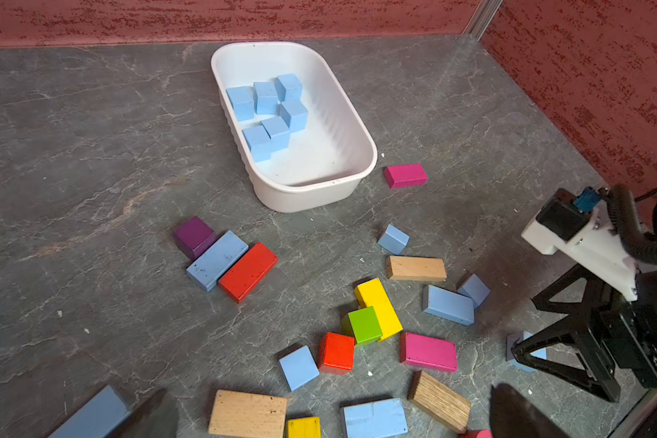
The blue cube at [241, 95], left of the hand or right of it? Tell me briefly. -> Left for the blue cube at [241, 95].
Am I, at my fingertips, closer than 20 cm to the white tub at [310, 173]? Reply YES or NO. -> NO
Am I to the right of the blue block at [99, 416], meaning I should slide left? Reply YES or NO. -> YES
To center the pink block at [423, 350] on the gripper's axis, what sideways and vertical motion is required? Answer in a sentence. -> Move the gripper 10 cm to the right and 18 cm down.
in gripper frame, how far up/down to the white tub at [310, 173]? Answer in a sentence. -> The up/down offset of the white tub at [310, 173] from the tool axis, in the end effector's frame, is 6 cm down.
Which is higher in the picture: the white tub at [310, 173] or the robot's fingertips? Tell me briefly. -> The white tub at [310, 173] is higher in the picture.
